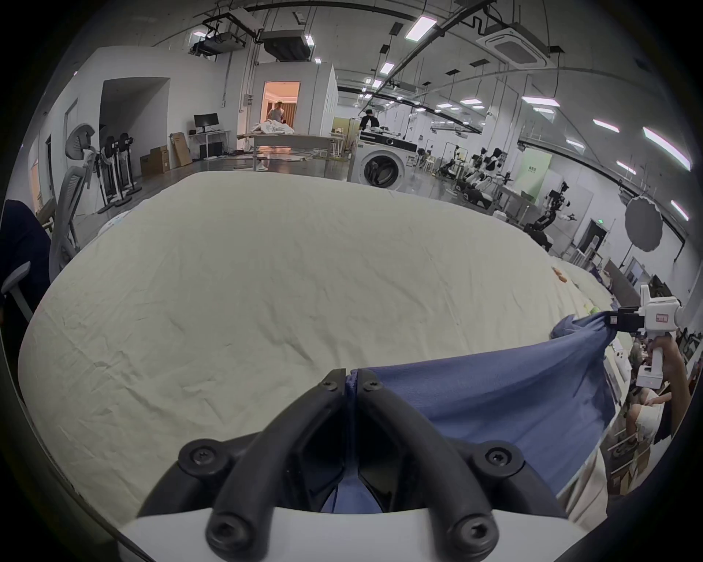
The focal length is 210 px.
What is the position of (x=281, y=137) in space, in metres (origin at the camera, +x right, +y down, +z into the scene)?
(-0.644, -1.319, 1.524)

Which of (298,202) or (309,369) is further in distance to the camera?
(298,202)

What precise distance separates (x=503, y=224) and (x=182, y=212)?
4.990 feet

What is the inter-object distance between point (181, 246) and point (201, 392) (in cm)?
31.7

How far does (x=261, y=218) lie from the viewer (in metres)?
0.469

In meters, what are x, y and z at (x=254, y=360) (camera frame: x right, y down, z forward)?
(-0.111, 0.090, 0.209)

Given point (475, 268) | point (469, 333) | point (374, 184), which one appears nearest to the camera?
point (469, 333)

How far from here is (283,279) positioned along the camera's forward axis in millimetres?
320

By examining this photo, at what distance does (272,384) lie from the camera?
194 millimetres

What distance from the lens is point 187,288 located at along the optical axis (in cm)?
25.9

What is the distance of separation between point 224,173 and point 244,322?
895 mm

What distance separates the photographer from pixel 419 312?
322 mm

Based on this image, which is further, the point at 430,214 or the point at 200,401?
the point at 430,214

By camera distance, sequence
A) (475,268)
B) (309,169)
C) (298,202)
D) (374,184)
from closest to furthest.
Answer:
(475,268) → (298,202) → (374,184) → (309,169)

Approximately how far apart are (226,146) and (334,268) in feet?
21.913

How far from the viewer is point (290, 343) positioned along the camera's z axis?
238mm

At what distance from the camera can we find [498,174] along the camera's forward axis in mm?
3691

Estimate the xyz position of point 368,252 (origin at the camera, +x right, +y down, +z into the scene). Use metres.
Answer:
(0.035, -0.062, 0.433)

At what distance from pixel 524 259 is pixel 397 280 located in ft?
2.205

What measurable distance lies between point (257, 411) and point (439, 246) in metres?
0.546

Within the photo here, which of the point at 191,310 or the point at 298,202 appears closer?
the point at 191,310

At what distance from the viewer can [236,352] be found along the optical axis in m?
0.210

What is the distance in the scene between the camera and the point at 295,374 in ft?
0.687
